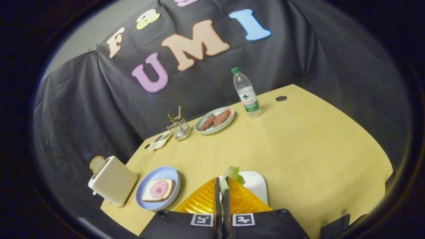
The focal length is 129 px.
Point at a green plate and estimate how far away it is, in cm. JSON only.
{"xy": [227, 121], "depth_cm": 55.6}
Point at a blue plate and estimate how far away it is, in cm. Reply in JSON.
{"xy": [145, 186], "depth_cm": 37.9}
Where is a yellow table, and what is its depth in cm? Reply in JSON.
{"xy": [303, 148], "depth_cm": 29.1}
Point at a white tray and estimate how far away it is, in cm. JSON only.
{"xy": [256, 184], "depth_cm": 25.8}
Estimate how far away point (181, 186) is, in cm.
34.8
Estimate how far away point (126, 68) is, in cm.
74.8
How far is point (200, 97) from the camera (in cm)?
88.4
